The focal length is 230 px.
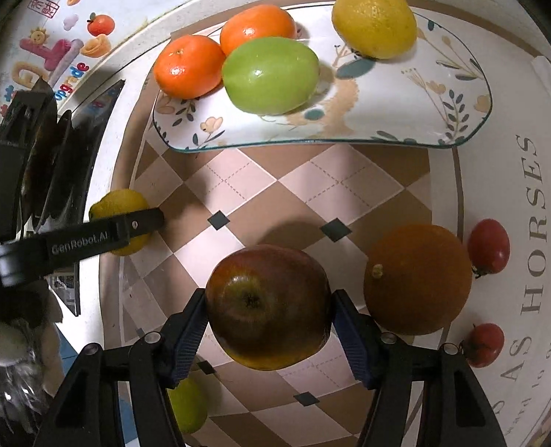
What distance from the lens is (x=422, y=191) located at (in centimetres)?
11.7

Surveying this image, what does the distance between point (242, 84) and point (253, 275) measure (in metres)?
0.10

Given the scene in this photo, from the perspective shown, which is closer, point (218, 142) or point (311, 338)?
point (311, 338)

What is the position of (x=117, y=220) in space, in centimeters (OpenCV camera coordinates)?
(-8.4, -0.3, 10.0)

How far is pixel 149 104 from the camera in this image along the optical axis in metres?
0.22

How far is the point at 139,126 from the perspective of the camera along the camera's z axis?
0.706ft

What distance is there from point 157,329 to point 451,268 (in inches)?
8.54

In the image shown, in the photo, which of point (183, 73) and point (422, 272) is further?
point (183, 73)

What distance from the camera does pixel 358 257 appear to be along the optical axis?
4.94 inches

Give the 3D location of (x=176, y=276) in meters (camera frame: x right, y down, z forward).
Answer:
(-0.078, 0.041, 0.166)

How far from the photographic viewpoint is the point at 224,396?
0.14 m

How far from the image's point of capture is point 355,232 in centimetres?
12.8

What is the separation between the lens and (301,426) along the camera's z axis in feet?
0.39

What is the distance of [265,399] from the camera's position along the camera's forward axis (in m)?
0.13

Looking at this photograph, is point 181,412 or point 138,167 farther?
point 138,167

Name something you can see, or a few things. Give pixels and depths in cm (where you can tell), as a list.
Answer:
- lemon [374,20]
- floral plate [399,113]: 11.9 cm
- dark red apple [267,315]: 8.0 cm
- green apple [271,75]: 10.3 cm
- dark orange [416,278]: 7.6 cm
- green fruit [188,406]: 11.2 cm

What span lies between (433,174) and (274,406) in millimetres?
193

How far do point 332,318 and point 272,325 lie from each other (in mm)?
34
